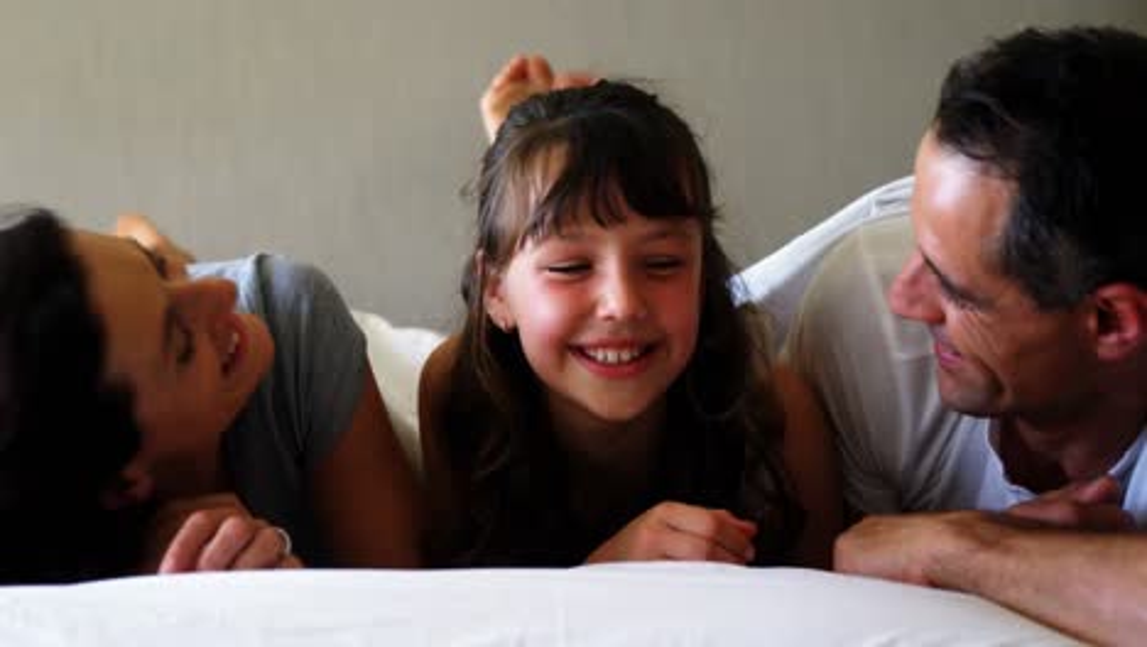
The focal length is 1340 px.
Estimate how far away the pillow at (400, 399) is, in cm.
147.4
